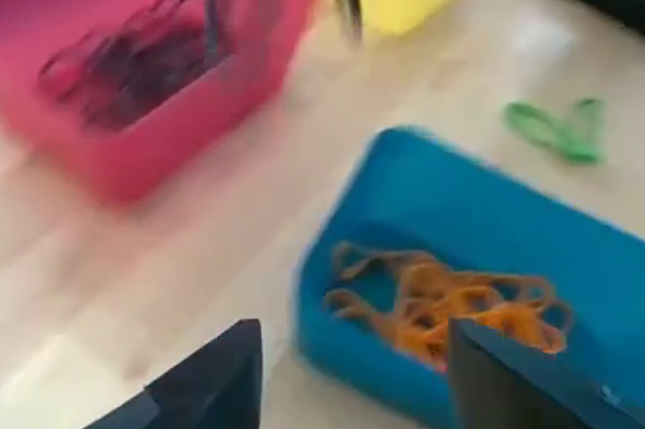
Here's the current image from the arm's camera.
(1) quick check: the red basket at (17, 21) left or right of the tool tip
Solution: left
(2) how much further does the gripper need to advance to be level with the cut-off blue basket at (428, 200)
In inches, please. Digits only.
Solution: 8.4
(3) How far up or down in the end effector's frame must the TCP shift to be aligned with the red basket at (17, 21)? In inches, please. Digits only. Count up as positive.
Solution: 3.0
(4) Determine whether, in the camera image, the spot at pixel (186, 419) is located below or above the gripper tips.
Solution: below
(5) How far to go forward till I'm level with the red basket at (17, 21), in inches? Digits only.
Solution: 9.6
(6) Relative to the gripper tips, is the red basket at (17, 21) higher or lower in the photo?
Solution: higher
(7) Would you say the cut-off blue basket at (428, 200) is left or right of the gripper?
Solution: right
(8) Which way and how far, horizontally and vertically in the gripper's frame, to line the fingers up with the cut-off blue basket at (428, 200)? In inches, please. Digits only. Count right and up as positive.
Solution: (2.4, -0.9)
